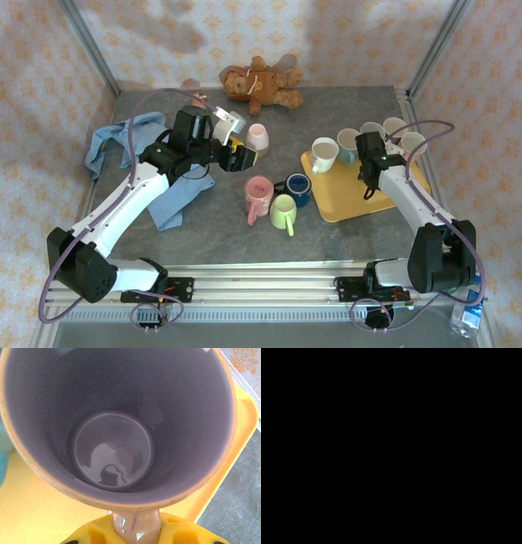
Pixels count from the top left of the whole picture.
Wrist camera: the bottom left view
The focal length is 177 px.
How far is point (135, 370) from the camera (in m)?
0.100
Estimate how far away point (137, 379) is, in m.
0.107
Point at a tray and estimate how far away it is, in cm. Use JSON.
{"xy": [26, 529], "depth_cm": 17.4}
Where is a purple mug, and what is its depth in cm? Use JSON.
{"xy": [112, 438], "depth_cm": 14.4}
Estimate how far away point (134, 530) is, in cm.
6.9
